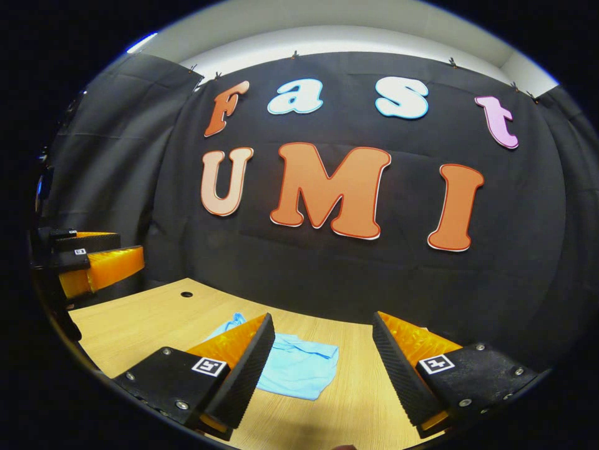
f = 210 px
pixel (472, 147) observed depth: 42 cm.
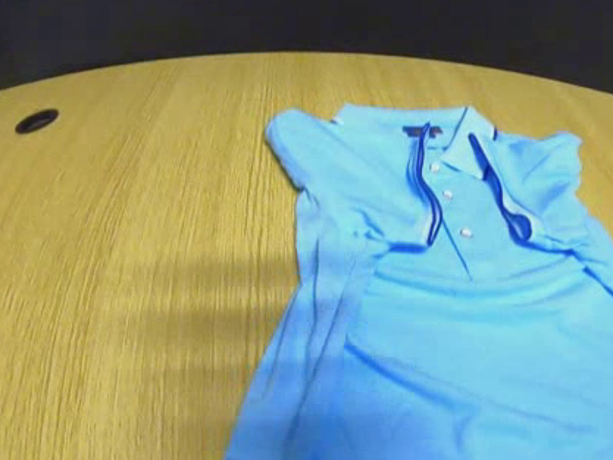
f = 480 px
pixel (434, 96) observed depth: 55 cm.
